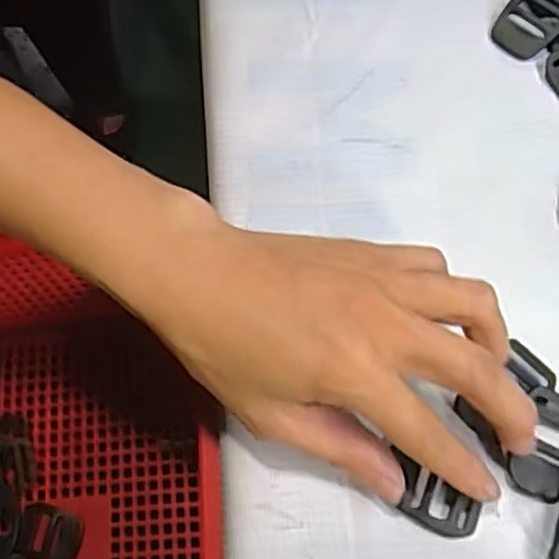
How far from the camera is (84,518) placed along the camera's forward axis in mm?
413

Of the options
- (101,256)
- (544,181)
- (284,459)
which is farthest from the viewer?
(544,181)

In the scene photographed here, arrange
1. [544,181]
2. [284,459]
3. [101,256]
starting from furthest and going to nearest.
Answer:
[544,181] > [284,459] > [101,256]

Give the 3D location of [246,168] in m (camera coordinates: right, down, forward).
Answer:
(-0.015, -0.051, 0.323)

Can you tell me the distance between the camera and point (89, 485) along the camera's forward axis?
1.370 feet

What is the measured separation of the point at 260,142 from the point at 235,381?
0.408ft

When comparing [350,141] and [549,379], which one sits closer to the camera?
[549,379]

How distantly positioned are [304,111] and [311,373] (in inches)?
5.75

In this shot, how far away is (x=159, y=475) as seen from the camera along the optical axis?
41.1cm

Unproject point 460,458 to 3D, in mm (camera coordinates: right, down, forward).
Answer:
(62, 61, 257)

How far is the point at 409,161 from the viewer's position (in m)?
0.326

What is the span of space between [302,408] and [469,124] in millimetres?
161

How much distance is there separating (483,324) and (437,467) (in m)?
0.053

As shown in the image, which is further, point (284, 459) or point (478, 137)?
point (478, 137)

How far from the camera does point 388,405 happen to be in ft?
0.786

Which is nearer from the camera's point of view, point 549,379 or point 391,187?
point 549,379

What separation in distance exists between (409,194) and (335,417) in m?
0.112

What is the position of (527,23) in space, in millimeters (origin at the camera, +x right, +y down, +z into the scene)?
(122, -127, 347)

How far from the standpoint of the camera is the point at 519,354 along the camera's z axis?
29.2 centimetres

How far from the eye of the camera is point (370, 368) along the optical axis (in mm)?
233

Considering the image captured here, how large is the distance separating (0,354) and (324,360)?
0.286 metres

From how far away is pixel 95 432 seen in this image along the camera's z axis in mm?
425

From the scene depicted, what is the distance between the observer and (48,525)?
0.416 metres
